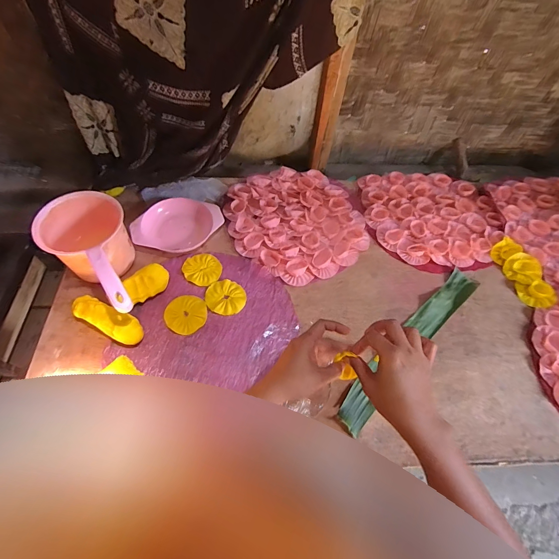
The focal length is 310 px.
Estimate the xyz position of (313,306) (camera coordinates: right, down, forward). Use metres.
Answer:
(0.069, 0.055, 0.622)

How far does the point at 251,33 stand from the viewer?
0.54m

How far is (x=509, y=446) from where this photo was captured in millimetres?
508

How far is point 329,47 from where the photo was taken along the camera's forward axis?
58.7 centimetres

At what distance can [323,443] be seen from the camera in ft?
2.42

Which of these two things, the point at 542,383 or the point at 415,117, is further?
the point at 415,117

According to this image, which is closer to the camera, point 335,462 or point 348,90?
point 335,462

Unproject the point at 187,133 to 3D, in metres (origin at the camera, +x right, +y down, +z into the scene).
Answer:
(-0.206, -0.328, 0.692)

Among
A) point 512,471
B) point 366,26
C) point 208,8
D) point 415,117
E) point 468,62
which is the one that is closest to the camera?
point 208,8

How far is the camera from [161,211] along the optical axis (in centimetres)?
68.4

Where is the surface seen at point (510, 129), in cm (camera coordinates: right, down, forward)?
(67.4, -43.6, 89.7)

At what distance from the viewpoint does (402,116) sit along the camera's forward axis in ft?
2.81

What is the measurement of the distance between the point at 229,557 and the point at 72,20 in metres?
1.04

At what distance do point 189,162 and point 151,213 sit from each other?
158 millimetres

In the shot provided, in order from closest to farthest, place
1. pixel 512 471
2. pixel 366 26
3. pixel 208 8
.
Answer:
pixel 208 8
pixel 366 26
pixel 512 471

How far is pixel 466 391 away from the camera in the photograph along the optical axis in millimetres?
549

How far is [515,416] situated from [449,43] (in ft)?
2.61

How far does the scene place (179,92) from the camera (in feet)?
2.07

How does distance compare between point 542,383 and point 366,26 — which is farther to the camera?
point 366,26

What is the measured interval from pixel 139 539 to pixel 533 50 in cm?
141.2

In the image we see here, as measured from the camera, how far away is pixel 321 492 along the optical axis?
68.6 cm

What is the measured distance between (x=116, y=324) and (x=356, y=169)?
85.2 centimetres

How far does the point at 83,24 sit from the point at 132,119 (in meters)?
0.18
